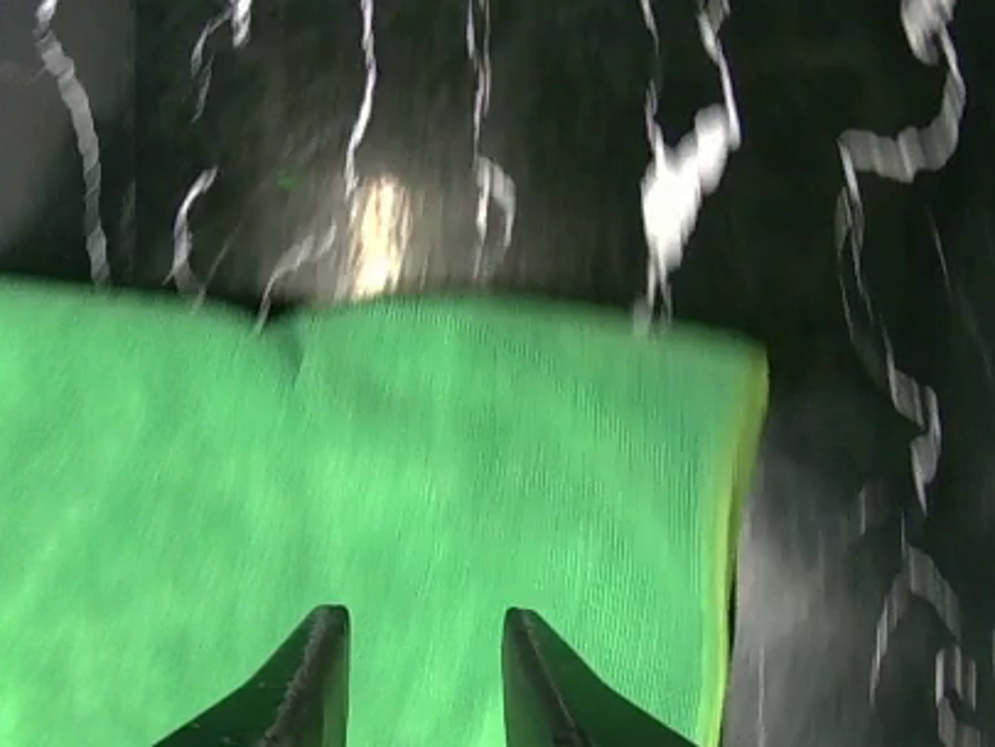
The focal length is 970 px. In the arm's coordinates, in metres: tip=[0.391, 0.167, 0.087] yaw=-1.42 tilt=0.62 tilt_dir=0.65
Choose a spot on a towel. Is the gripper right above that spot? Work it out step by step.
Towel: at (131, 541)
Where the gripper would land: (534, 484)
Error right in the image ≈ -0.109 m
Error up in the image ≈ -0.027 m
Image right, in the arm's axes = (cos(yaw), sin(yaw)) = (cos(-1.42), sin(-1.42)) = (0.150, -0.989)
Image up, in the arm's axes = (-sin(yaw), cos(yaw)) = (0.989, 0.150)
Move = error right × image right + error up × image up = -0.109 × (0.150, -0.989) + (-0.027) × (0.989, 0.150) = (-0.043, 0.104) m
Target = tip + move = (0.391, 0.167) + (-0.043, 0.104) = (0.348, 0.271) m
Distance to move = √((-0.043)² + 0.104²) = 0.113 m
Lined up (within 0.02 m)? 0.113 ≥ 0.02, so no
